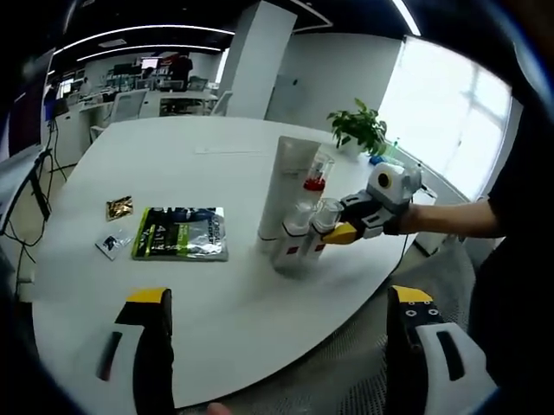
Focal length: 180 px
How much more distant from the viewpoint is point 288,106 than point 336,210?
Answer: ~3.069 m
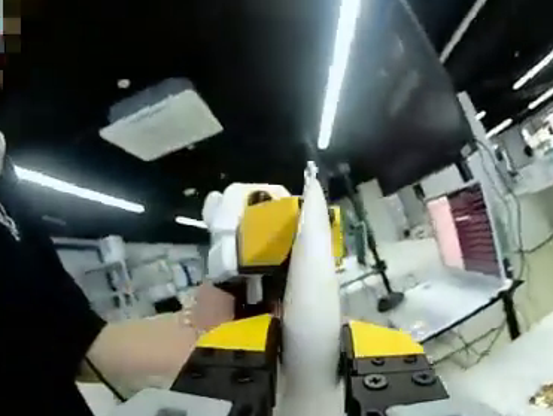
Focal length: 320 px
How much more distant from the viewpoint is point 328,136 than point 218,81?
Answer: ~1.792 m
